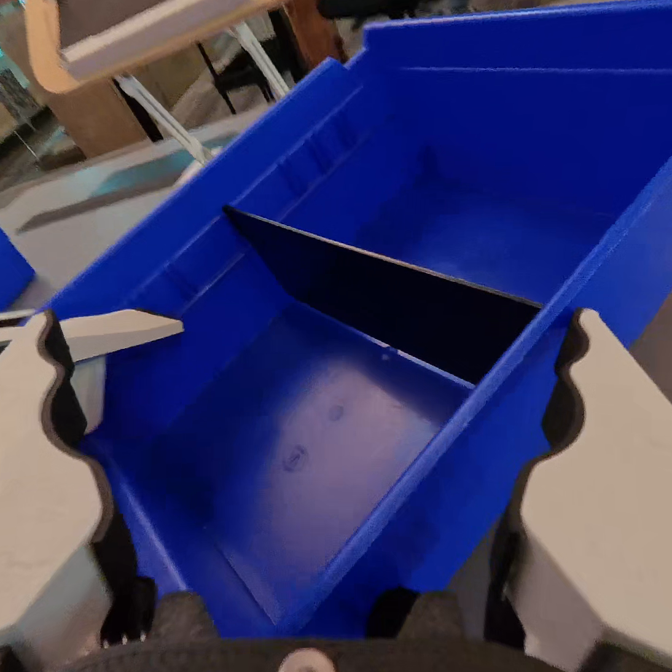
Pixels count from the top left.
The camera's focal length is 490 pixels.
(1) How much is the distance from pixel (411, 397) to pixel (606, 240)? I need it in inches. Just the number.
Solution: 4.9
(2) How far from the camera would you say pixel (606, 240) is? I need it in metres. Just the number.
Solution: 0.140
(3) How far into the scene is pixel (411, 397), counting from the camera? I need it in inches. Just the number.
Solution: 9.6
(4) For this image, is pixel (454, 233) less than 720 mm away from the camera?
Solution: yes
